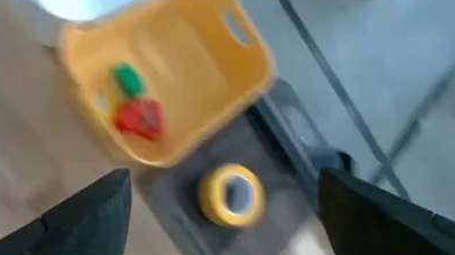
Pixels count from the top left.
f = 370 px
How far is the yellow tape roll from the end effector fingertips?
about 28.2 cm
